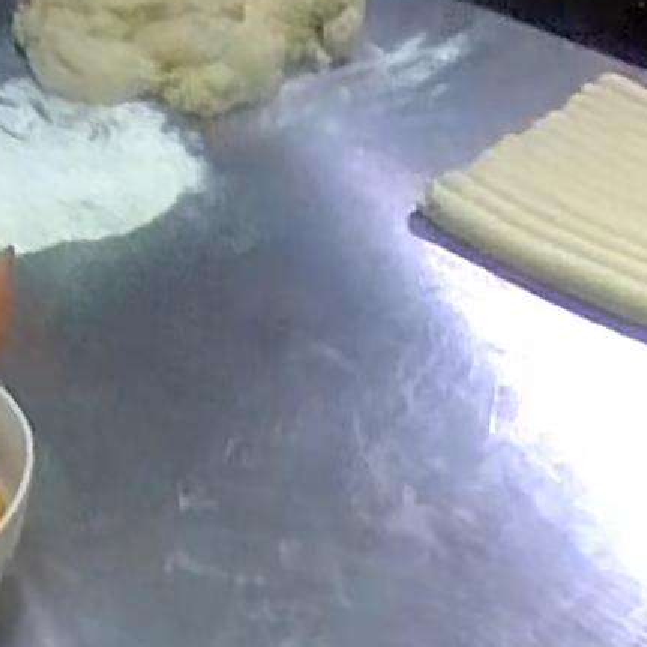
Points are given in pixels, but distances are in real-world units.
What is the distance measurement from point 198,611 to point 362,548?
3.80 inches

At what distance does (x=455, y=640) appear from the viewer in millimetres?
566

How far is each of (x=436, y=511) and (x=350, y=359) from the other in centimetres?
11.0

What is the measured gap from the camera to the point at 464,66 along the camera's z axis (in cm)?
93.2

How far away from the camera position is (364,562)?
0.594 m

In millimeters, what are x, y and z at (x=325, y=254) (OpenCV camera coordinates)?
(1, -46, 779)

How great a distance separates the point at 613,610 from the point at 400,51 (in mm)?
518

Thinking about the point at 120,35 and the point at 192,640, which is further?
the point at 120,35

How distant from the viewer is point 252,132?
0.876 meters

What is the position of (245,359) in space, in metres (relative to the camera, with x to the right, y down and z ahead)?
(-0.045, 0.021, 0.664)

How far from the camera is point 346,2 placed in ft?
3.143

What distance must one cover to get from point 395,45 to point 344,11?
5.6 centimetres

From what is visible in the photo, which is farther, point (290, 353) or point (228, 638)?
point (290, 353)

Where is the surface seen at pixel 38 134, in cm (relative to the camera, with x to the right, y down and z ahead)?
(-21.0, -13.9, 85.3)

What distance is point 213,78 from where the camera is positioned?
887 mm

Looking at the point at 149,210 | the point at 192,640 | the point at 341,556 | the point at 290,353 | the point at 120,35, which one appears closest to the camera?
the point at 192,640

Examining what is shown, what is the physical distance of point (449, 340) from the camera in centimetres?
72.1

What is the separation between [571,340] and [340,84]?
0.950 ft

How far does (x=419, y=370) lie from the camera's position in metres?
0.690

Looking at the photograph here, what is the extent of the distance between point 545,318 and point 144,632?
36.8 cm

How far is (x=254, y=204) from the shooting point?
2.667 feet

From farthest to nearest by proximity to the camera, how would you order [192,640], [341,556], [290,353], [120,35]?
[120,35] > [290,353] > [341,556] > [192,640]

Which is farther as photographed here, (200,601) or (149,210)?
(149,210)
